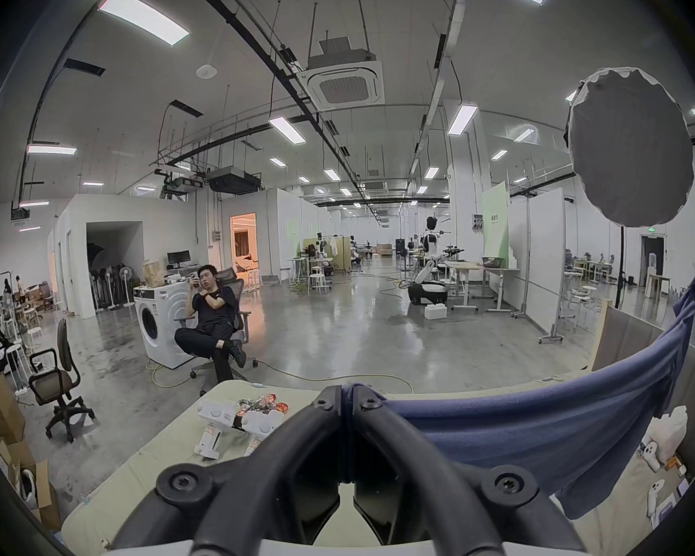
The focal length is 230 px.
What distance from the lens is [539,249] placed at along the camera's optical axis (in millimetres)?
2357

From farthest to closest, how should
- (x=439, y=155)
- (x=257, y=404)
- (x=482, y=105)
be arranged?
(x=439, y=155), (x=482, y=105), (x=257, y=404)

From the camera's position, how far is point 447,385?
1.604 metres

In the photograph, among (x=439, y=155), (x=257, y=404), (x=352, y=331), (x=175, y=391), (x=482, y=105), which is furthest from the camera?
(x=439, y=155)

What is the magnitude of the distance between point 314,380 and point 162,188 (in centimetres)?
712.8

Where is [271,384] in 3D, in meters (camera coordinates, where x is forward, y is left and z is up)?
(1.720, 0.638, -0.889)

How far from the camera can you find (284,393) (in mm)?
920

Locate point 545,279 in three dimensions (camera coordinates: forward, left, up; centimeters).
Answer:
(221.8, -251.8, 0.9)

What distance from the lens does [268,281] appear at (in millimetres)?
6728

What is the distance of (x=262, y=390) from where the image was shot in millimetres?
935

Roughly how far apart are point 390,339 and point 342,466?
2.681 m

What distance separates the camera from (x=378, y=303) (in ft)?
13.869

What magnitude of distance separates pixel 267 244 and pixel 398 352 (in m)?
5.509

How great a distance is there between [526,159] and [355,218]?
18.542 feet

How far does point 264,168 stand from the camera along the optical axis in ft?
21.176

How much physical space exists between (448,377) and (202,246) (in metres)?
7.301

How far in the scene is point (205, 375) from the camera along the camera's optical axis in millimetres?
1734

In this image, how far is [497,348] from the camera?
208.8cm

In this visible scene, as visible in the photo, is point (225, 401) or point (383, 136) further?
point (383, 136)

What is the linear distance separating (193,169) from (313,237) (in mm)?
4368

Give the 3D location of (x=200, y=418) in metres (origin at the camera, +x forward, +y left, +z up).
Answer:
(0.692, 0.600, -0.562)

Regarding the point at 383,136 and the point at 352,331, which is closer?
the point at 352,331

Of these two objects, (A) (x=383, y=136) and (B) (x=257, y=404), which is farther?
(A) (x=383, y=136)
